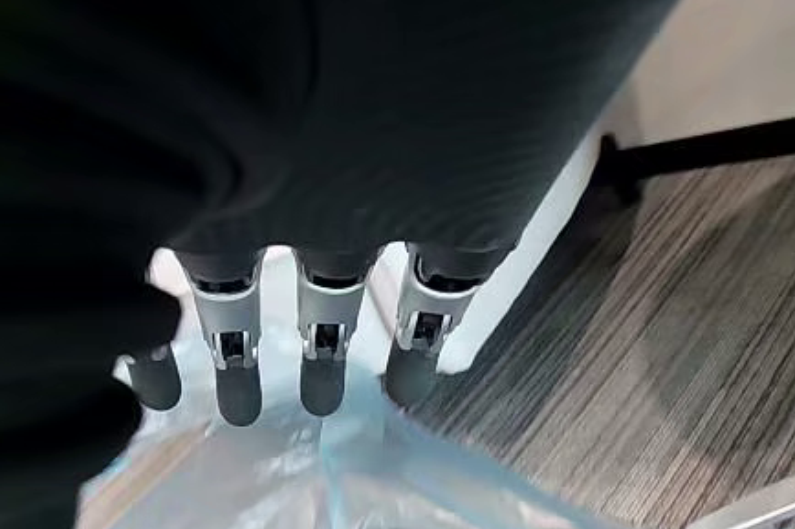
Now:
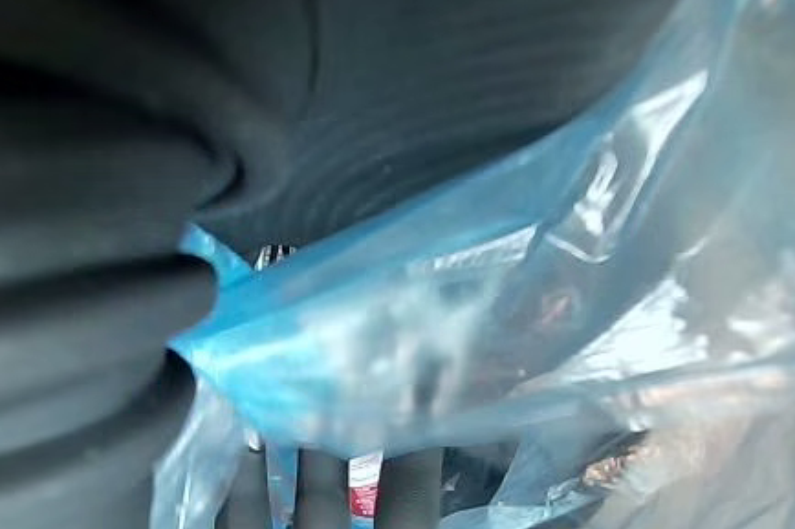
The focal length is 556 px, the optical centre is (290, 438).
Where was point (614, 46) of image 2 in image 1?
on the gripper
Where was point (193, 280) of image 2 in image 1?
on the gripper
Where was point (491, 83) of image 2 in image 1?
on the gripper
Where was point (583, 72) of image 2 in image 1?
on the gripper
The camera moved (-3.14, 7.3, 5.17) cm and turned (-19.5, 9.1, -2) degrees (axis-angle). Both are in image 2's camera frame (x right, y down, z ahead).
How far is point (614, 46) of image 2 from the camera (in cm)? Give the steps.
Match in image 1: it moves with the camera, so can't triangulate
Depth ≈ 5.4 cm
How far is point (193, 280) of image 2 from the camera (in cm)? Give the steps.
Match in image 1: it moves with the camera, so can't triangulate
Depth ≈ 6.7 cm
